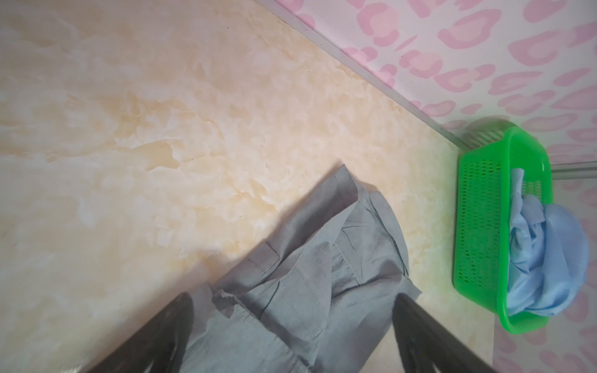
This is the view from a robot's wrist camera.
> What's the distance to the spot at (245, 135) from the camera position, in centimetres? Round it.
The depth is 26 cm.
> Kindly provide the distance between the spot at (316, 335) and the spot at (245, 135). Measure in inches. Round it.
They're about 10 in apart.
